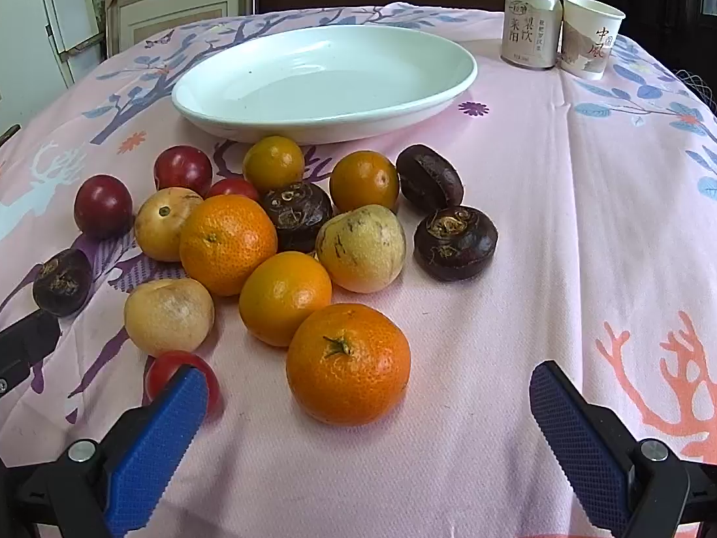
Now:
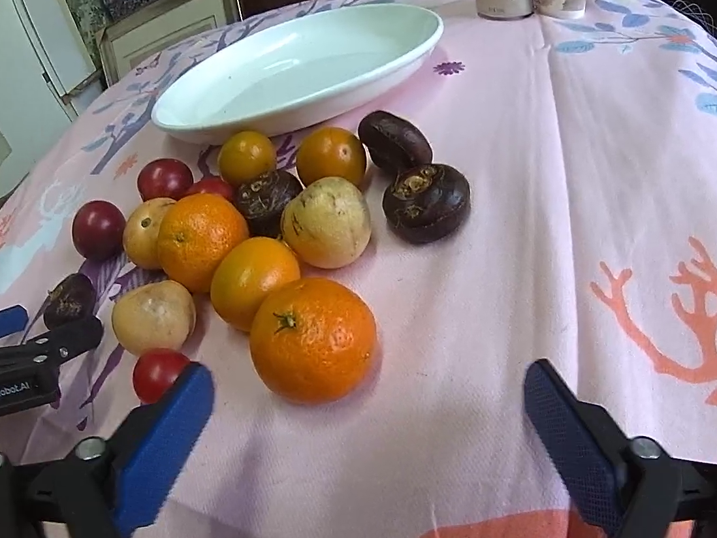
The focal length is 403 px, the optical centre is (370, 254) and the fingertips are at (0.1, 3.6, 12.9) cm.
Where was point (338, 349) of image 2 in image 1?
[384, 378]
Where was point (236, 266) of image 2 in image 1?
[273, 277]
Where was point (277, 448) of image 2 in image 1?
[298, 466]
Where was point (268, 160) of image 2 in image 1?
[298, 171]
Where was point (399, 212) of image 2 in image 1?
[434, 250]
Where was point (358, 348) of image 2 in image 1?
[399, 378]
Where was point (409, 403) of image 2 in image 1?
[433, 433]
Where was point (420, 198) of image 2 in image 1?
[455, 239]
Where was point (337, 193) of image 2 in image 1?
[384, 223]
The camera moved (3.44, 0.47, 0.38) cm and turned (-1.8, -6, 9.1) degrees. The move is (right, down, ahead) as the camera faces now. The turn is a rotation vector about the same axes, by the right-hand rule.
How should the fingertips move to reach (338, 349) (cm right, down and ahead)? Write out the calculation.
Match in image 1: (384, 378)
Lens distortion: small
Without the rotation = (384, 378) rotated by (1.8, 6, -9.1) degrees = (445, 359)
Shift in x = 445 - 338 = 107 px
Pixels from centre = 445 - 370 = 75 px
Depth = (focal length · move right - pixels from centre · move ahead) / shift = (403 · 3.44 - 75 · 0.38) / 107 = (1386.32 - 28.5) / 107 = 1357.82 / 107 = 12.7 cm
Right of the camera = (x - centre x) · depth / focal length = (338 - 370) · 12.7 / 403 = -1.0 cm
Down from the camera = (y - centre y) · depth / focal length = (349 - 254) · 12.7 / 403 = 3.0 cm
From the fingertips = (right, down, depth) - fingertips = (-1.0, 3.0, 12.7) - (0.1, 3.6, 12.9) = (-1.1, -0.6, -0.2) cm
Would the fingertips close on that exact spot? yes
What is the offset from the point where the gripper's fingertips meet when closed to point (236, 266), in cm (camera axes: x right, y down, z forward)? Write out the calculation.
Match in image 1: (273, 277)
Lens distortion: small
Without the rotation = (273, 277) rotated by (1.8, 6, -9.1) degrees = (320, 275)
Shift in x = 320 - 236 = 84 px
Pixels from centre = 320 - 370 = -50 px
Depth = (focal length · move right - pixels from centre · move ahead) / shift = (403 · 3.44 - (-50) · 0.38) / 84 = (1386.32 - (-19)) / 84 = 1405.32 / 84 = 16.7 cm
Right of the camera ≈ -5.8 cm
Down from the camera ≈ 0.5 cm
From the fingertips = (right, down, depth) - fingertips = (-5.8, 0.5, 16.7) - (0.1, 3.6, 12.9) = (-5.9, -3.1, 3.8) cm
Would the fingertips close on that exact spot? no
